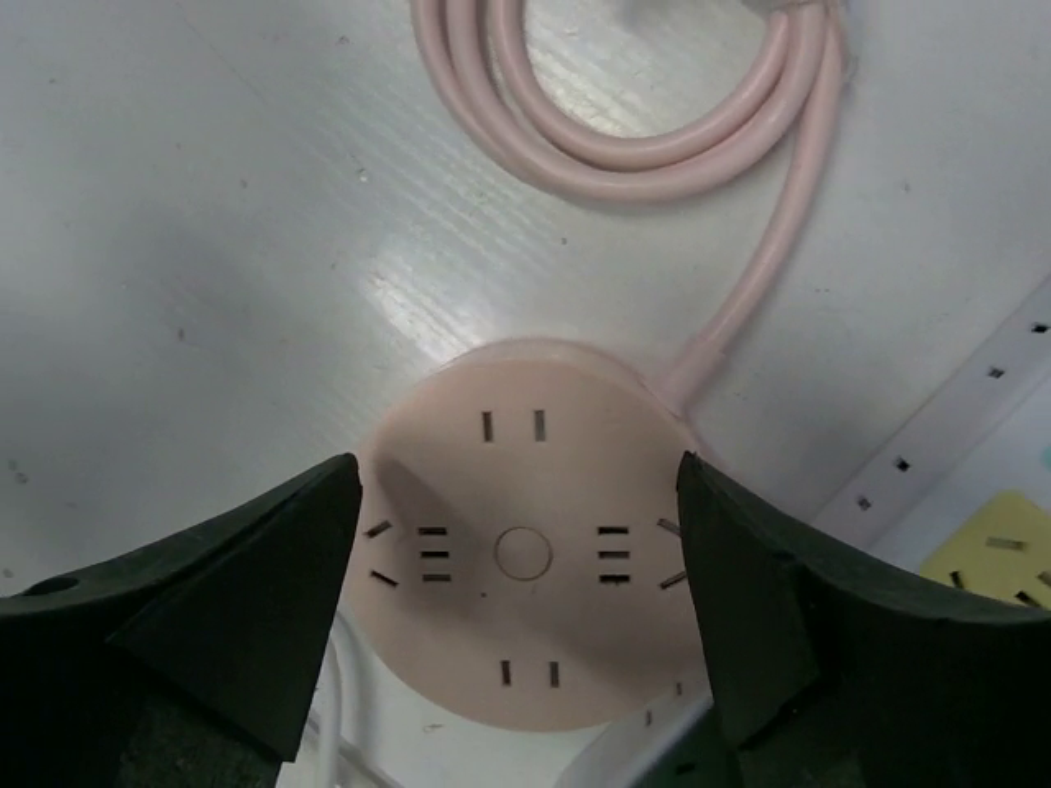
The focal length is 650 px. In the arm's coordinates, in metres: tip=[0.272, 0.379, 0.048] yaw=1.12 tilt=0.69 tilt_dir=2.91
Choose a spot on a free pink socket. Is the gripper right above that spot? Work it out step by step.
Free pink socket: pixel (516, 578)
Spot straight below the gripper: (522, 460)
Gap right in the picture ≈ -0.001 m
Gap up in the picture ≈ -0.032 m
Picture right, in the arm's axes = (cos(yaw), sin(yaw)) = (cos(1.12), sin(1.12)) = (0.436, 0.900)
Picture up, in the arm's axes = (-sin(yaw), cos(yaw)) = (-0.900, 0.436)
Move = gap right × picture right + gap up × picture up = -0.001 × (0.436, 0.900) + (-0.032) × (-0.900, 0.436) = (0.028, -0.015) m
New position = tip + move = (0.272, 0.379) + (0.028, -0.015) = (0.300, 0.364) m
Length of the move = √(0.028² + (-0.015)²) = 0.032 m
Lined up (within 0.02 m)? 0.032 ≥ 0.02, so no
